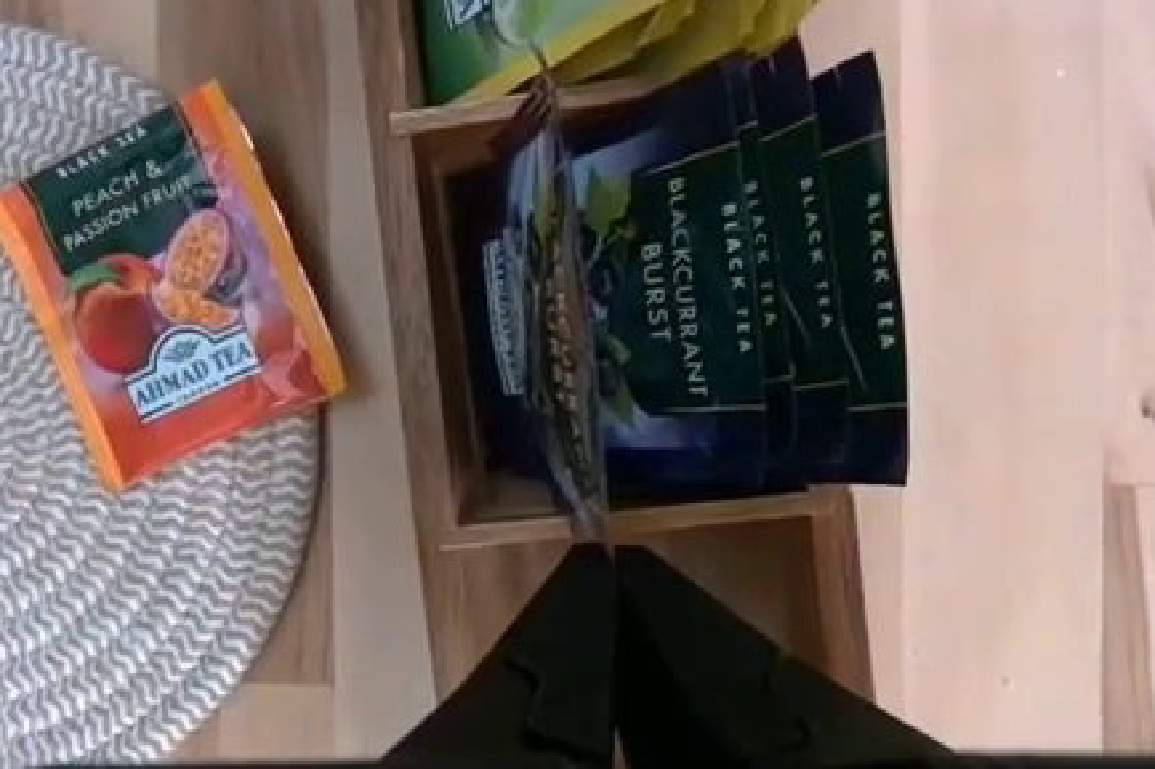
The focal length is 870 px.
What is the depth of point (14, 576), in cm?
21.3
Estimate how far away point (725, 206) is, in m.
0.14
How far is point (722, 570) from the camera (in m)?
0.19
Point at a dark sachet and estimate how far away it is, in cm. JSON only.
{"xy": [847, 86], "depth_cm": 13.2}
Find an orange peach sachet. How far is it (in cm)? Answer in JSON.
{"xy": [142, 232], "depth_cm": 20.1}
